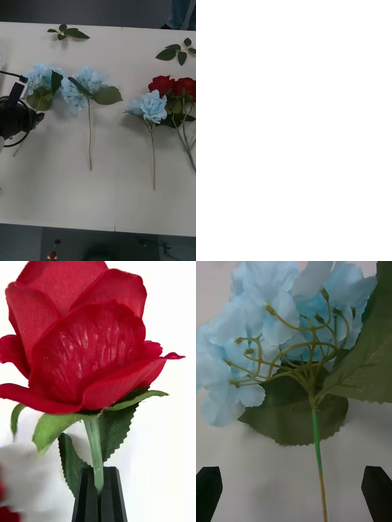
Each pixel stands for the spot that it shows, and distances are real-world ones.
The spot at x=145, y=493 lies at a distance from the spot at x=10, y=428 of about 0.119 m.
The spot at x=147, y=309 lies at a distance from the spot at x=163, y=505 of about 0.158 m.
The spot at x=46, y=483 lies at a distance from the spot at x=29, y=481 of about 0.014 m.
